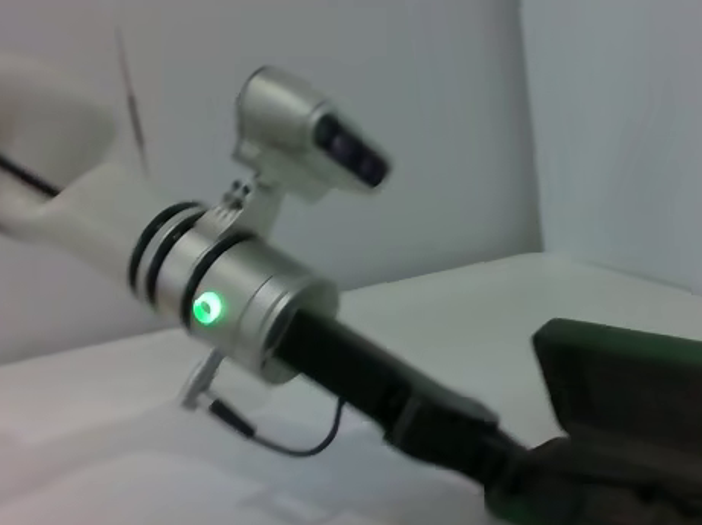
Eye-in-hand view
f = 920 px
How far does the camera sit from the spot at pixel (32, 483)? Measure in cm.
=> 50.0 cm
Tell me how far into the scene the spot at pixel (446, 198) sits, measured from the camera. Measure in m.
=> 0.854 m
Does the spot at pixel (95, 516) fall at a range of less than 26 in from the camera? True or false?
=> true
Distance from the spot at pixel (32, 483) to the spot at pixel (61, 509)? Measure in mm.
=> 40 mm
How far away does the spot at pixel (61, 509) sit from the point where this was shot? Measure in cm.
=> 46.9 cm
